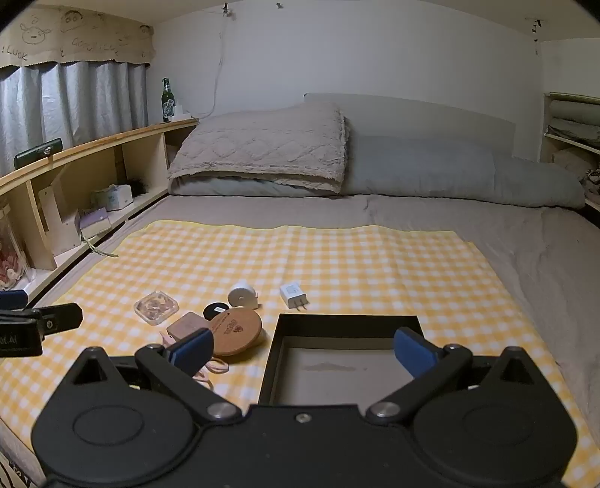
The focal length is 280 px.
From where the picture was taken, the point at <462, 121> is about 1155 millimetres away.
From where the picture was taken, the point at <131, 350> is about 382 millimetres away.
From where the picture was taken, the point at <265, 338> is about 435 millimetres away.
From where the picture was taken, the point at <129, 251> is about 659 millimetres away.
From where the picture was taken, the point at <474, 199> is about 1010 millimetres away.
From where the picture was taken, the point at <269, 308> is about 508 millimetres away.
